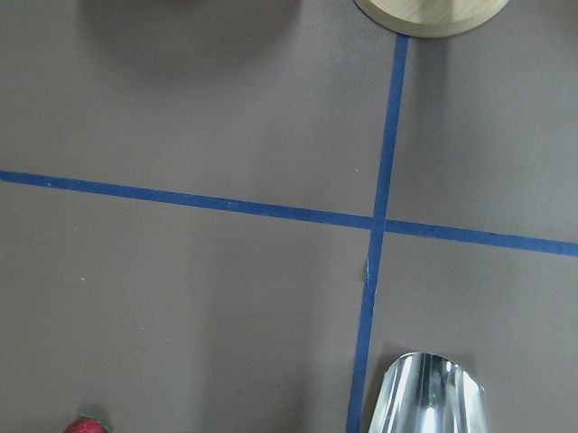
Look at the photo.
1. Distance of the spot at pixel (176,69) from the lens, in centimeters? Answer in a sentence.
The camera is separated from the spot at pixel (176,69) by 36.3 centimeters.
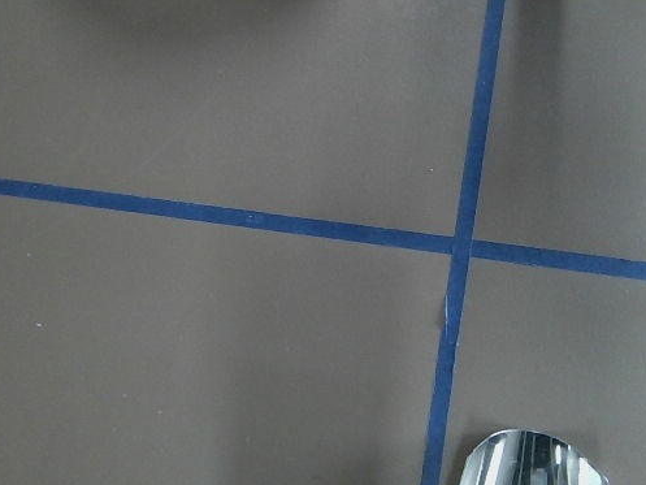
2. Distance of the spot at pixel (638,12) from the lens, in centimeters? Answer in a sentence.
The camera is separated from the spot at pixel (638,12) by 32.7 centimeters.
